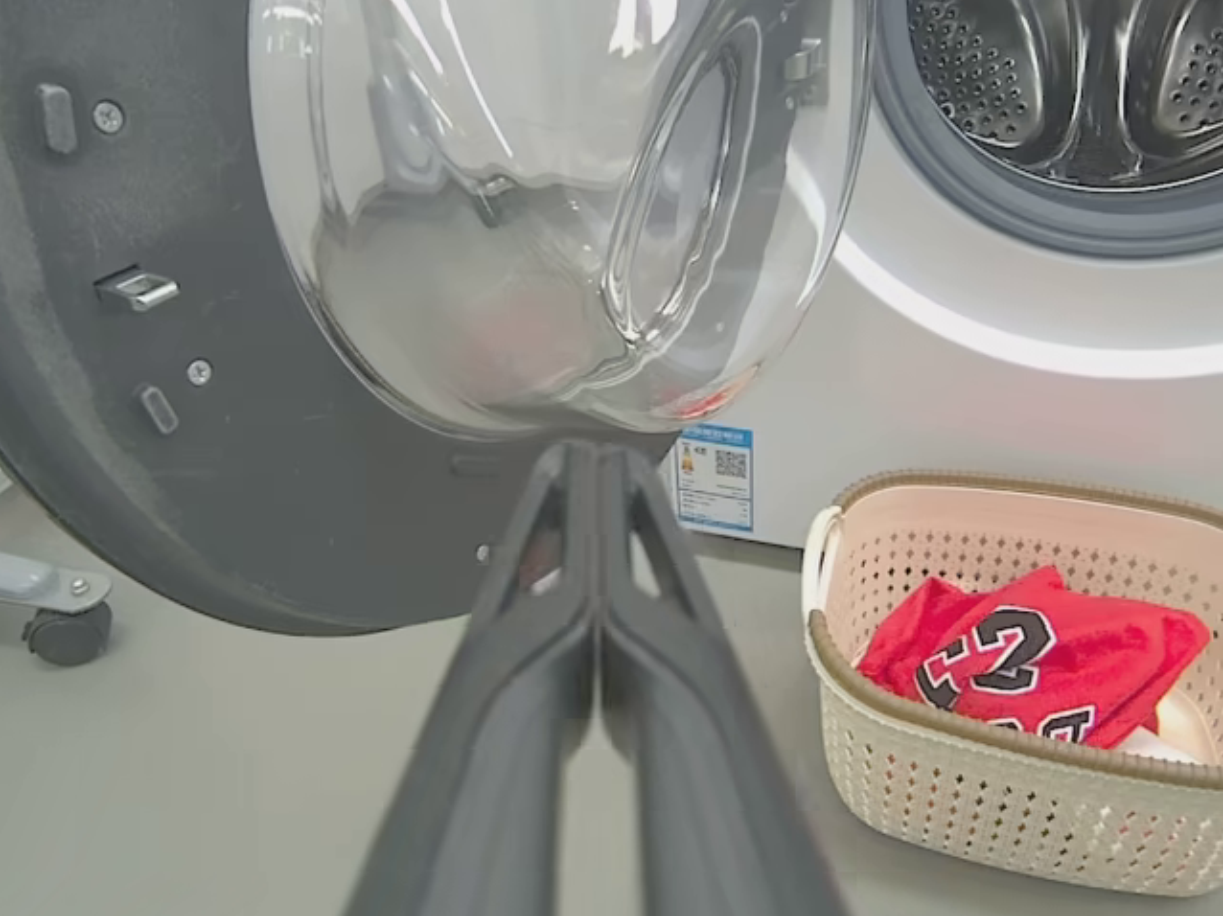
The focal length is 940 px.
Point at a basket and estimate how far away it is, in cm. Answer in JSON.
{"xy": [1195, 836], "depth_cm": 49.1}
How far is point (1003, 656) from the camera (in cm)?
52.8
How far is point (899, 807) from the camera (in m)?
0.54
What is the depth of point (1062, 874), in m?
0.53
